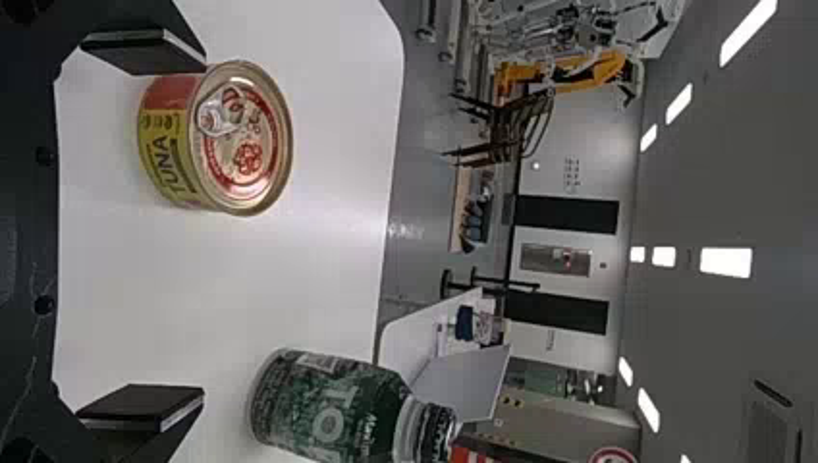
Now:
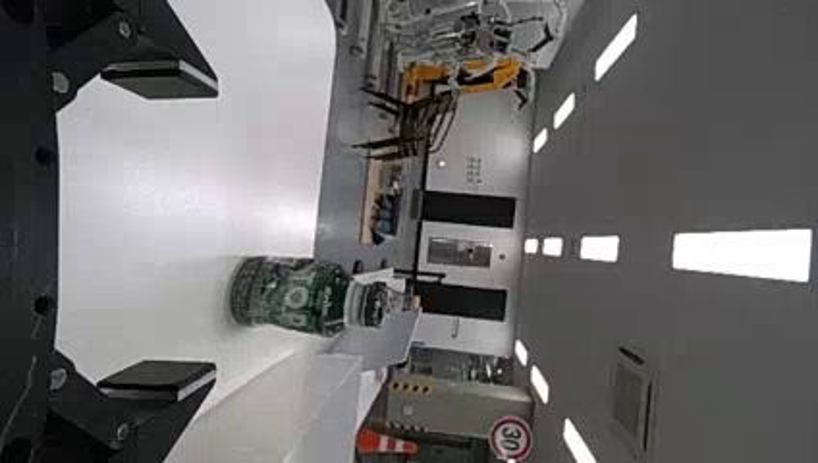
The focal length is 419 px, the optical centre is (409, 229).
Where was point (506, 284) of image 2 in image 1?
[608, 295]
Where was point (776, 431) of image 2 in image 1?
out of view
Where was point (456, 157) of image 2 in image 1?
[551, 159]
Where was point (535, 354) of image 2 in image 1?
[642, 376]
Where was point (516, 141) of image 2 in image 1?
[620, 140]
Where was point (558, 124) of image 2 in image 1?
[670, 120]
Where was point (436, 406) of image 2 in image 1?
[529, 421]
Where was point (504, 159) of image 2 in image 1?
[606, 159]
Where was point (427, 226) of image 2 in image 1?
[519, 232]
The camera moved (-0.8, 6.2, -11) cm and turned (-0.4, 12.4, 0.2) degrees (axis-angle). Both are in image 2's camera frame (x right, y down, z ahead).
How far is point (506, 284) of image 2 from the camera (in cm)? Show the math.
Match in image 1: (608, 295)
Lens distortion: small
Without the rotation = (608, 295) rotated by (0.4, -12.4, -0.2) degrees = (506, 287)
Parallax in y = 287 - 284 = 3 px, too small to triangulate
Depth by eye: about 1031.6 cm
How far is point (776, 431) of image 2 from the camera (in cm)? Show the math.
Match in image 1: out of view, so can't triangulate
Depth by eye: about 211.5 cm
